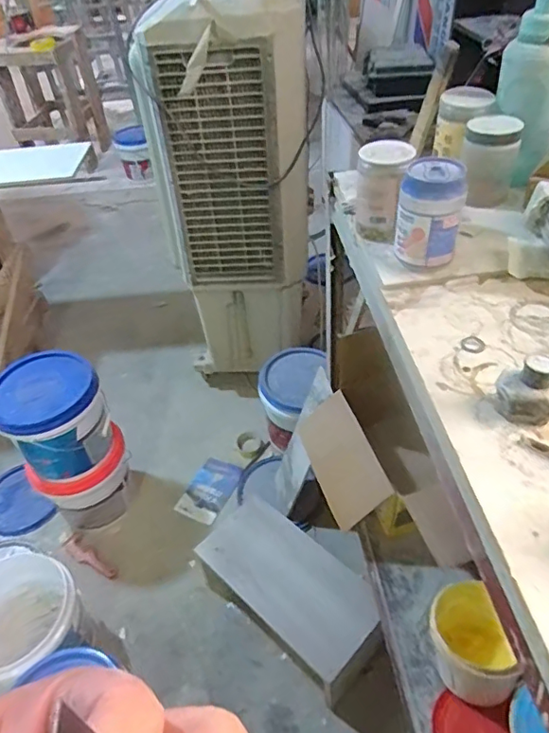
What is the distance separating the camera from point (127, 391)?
2.011m

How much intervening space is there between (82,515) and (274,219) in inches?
40.69

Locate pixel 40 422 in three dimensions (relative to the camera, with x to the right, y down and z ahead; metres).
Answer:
(-0.554, 0.133, 1.252)

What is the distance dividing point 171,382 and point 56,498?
0.668m

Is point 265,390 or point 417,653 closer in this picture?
point 417,653

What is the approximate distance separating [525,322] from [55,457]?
1.140m

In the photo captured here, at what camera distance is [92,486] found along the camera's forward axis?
56.96 inches

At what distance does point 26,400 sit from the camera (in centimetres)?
127.4

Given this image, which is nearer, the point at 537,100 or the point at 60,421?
the point at 537,100

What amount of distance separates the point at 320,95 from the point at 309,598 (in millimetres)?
2106

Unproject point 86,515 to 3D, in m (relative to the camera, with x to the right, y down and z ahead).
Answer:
(-0.567, 0.450, 1.600)

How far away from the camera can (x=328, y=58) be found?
220.3 centimetres

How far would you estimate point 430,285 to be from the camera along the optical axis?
0.725 m

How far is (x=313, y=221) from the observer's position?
84.11 inches

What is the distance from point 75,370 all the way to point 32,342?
77.7 centimetres

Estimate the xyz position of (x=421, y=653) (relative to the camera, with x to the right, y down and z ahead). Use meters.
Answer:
(0.276, 0.538, 0.992)

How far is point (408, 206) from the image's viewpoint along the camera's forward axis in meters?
0.692

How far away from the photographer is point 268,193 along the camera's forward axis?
4.372ft

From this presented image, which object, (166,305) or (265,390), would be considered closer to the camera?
(265,390)

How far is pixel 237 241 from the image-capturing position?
1.456 metres

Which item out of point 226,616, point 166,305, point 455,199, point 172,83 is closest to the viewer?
point 455,199

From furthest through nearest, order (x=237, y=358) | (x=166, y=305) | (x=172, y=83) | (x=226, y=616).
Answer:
(x=166, y=305)
(x=237, y=358)
(x=226, y=616)
(x=172, y=83)

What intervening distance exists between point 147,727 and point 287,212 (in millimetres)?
1353
